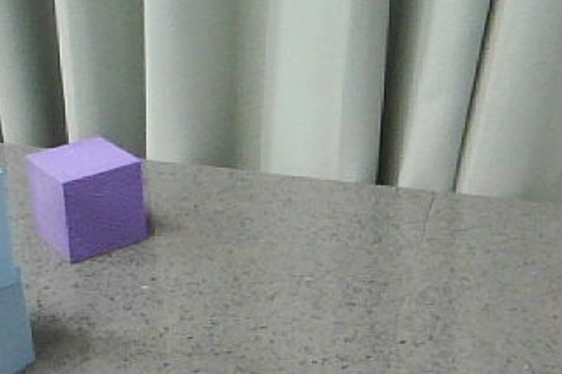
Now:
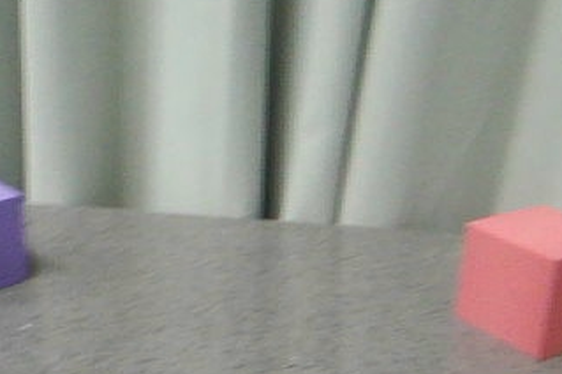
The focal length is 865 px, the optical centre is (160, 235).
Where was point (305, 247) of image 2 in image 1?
[421, 217]
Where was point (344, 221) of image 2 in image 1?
[462, 189]
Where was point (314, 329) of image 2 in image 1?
[427, 304]
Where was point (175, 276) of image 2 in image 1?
[289, 242]
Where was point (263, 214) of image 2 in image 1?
[379, 176]
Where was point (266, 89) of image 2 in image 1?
[390, 54]
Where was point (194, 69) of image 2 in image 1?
[317, 33]
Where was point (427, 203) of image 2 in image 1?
[551, 175]
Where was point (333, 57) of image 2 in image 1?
[462, 24]
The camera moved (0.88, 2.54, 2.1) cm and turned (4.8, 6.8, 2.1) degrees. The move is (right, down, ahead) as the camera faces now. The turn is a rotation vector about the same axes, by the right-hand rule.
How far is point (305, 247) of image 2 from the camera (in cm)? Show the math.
Match in image 1: (421, 217)
Lens distortion: small
With the camera's turn undone = (421, 217) rotated by (-4.8, -6.8, -2.1) degrees = (313, 282)
Shift in y = 282 - 247 = 35 px
Pixels from centre = 282 - 235 = 47 px
Depth = (focal length * move down - pixels from centre * move ahead) / shift = (865 * 2.54 - 47 * 2.1) / 35 = (2197.1 - 98.7) / 35 = 2098.4 / 35 = 60.0 cm
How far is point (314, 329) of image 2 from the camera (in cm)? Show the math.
Match in image 1: (427, 304)
Lens distortion: small
With the camera's turn undone = (427, 304) rotated by (-4.8, -6.8, -2.1) degrees = (324, 367)
Shift in y = 367 - 329 = 38 px
Pixels from centre = 367 - 235 = 132 px
Depth = (focal length * move down - pixels from centre * move ahead) / shift = (865 * 2.54 - 132 * 2.1) / 38 = (2197.1 - 277.2) / 38 = 1919.9 / 38 = 50.5 cm
